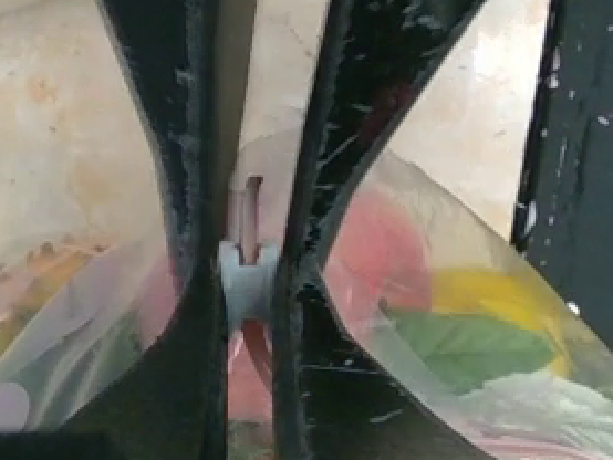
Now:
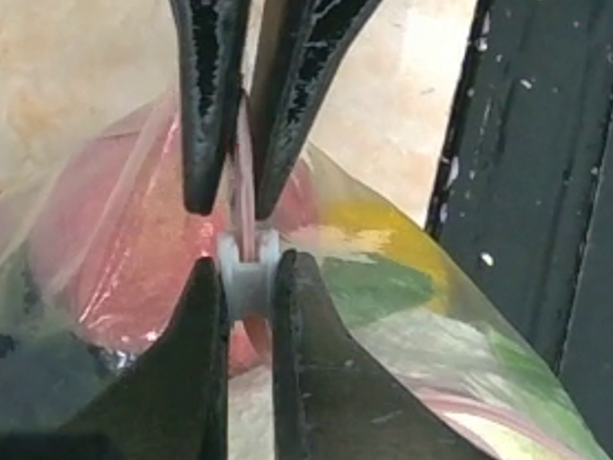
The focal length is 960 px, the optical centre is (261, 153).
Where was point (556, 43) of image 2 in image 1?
out of view
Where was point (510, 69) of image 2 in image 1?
[584, 106]
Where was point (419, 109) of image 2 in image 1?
[490, 153]
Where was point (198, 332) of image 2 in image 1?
on the gripper
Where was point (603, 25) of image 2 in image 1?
out of view
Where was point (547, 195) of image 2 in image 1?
out of view
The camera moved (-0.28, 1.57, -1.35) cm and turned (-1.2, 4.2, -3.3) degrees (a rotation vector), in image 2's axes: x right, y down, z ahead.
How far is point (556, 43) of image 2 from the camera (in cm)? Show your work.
In image 1: out of view, so can't triangulate
Depth ≈ 41.9 cm
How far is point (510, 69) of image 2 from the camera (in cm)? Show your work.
In image 1: (584, 106)
Lens distortion: small
With the camera's turn undone = (584, 106) rotated by (1.2, -4.2, 3.3) degrees = (510, 103)
Shift in y = 103 - 69 = 34 px
Pixels from centre = 103 - 153 = -50 px
Depth = (focal length × move down - pixels from centre × move ahead) / shift = (960 × 1.57 - (-50) × (-1.35)) / 34 = (1507.2 - 67.5) / 34 = 1439.7 / 34 = 42.3 cm
